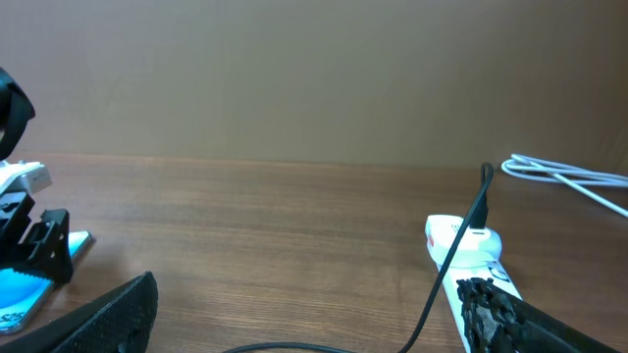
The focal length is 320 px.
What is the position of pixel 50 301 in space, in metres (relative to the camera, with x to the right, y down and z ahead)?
(-0.264, 0.128, 0.320)

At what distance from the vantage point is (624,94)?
53.9 centimetres

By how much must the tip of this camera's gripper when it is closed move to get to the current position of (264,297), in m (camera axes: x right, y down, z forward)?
(-0.047, 0.091, 0.231)

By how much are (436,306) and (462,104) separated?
391mm

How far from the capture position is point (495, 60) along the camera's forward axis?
0.53 m

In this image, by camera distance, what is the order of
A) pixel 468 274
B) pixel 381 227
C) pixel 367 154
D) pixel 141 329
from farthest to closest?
pixel 367 154 → pixel 381 227 → pixel 468 274 → pixel 141 329

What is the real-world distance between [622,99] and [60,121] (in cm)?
106.2

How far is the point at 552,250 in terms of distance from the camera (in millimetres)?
400

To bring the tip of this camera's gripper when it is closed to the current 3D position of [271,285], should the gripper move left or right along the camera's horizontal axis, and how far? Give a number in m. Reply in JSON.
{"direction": "left", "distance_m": 0.042}

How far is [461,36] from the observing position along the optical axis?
52.1cm

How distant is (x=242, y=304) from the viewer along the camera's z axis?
318 millimetres

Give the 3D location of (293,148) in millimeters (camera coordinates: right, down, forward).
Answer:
(-33, -54, 636)

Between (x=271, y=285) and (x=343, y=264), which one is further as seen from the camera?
(x=343, y=264)

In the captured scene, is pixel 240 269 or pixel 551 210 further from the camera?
pixel 551 210

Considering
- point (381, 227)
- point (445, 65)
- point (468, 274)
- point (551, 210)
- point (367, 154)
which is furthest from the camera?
point (367, 154)

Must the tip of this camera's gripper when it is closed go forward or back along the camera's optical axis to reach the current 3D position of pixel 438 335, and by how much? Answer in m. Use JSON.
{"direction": "forward", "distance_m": 0.193}

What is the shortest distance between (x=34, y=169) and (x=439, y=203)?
0.53 metres

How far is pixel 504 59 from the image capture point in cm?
53.1

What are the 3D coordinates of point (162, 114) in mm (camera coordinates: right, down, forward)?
(-293, -122, 627)

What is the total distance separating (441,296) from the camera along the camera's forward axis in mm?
329

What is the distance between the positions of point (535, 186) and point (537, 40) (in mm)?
245

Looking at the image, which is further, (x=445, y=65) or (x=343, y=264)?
(x=445, y=65)

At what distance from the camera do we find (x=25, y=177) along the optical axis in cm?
31.8

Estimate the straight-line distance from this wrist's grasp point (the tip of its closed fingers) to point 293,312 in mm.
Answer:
237

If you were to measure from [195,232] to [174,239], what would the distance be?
28 mm

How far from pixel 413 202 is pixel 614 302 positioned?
0.821ft

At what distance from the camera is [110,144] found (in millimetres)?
667
